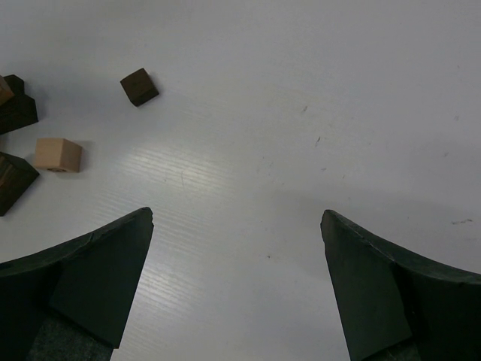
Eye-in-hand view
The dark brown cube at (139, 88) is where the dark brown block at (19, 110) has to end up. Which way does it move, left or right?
right
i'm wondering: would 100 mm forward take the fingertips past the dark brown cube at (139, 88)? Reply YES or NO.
NO
